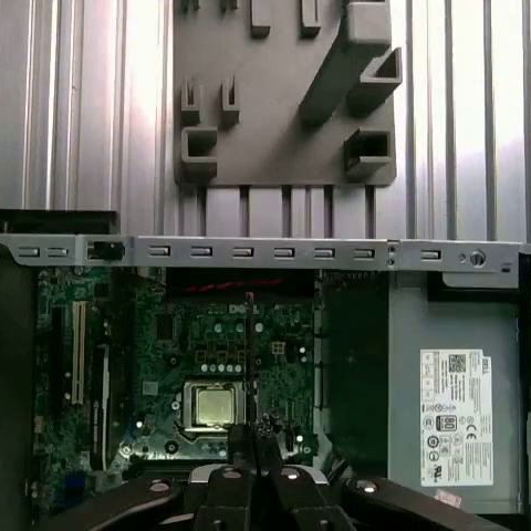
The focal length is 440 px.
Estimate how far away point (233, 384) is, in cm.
38.2
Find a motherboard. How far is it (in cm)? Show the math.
Location: (138, 387)
Opposite edges: (34, 394), (313, 394)
Apparent size = 313 - 34 = 279 px
Physical size ≈ 24.4 cm
Distance = focal length * physical size / apparent size = 440 * 24.4 / 279 = 38.5 cm
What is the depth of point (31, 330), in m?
0.37
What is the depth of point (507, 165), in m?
0.42
